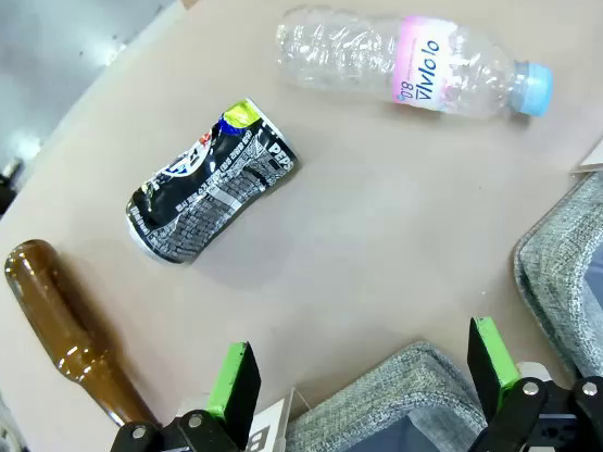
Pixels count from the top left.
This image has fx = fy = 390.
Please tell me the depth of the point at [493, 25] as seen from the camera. 23.9 centimetres
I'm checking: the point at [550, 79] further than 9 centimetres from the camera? Yep
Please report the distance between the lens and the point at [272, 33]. 27.0 centimetres
